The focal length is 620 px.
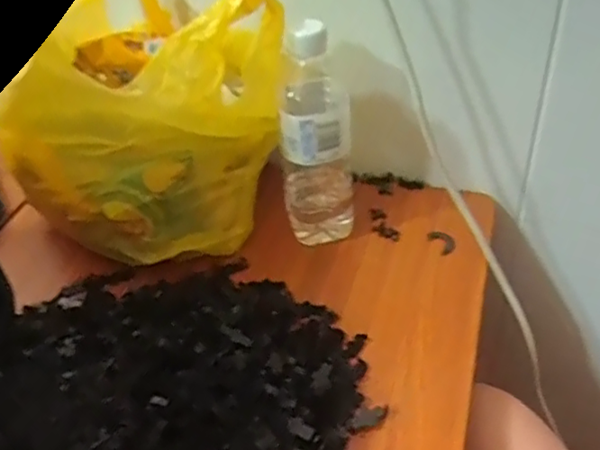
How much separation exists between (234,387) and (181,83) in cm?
23.1

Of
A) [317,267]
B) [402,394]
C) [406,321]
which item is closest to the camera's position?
[402,394]

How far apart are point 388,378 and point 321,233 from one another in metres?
0.18

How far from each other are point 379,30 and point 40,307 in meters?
0.40

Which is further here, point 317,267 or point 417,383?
point 317,267

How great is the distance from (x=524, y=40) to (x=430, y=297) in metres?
0.29

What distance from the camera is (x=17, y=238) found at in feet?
2.24

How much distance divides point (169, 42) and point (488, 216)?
1.229ft

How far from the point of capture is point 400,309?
54.4cm

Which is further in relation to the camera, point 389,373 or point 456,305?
point 456,305

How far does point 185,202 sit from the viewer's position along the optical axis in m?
0.57

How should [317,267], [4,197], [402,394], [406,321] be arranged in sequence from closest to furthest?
1. [402,394]
2. [406,321]
3. [317,267]
4. [4,197]

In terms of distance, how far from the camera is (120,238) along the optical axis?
567 mm

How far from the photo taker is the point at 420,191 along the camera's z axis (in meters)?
0.65

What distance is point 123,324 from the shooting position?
19.35 inches

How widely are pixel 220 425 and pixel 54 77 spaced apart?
0.29 m

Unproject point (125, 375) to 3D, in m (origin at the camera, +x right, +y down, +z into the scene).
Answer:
(-0.127, 0.110, 0.448)

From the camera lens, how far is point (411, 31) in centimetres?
61.2

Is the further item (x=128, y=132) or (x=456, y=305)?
(x=456, y=305)

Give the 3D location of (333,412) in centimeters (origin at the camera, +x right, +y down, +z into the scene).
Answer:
(2.5, 13.7, 45.0)

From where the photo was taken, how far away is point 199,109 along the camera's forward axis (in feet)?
1.61

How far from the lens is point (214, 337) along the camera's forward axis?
1.556 feet

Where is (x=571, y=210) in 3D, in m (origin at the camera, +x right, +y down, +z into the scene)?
(0.372, -0.020, 0.845)
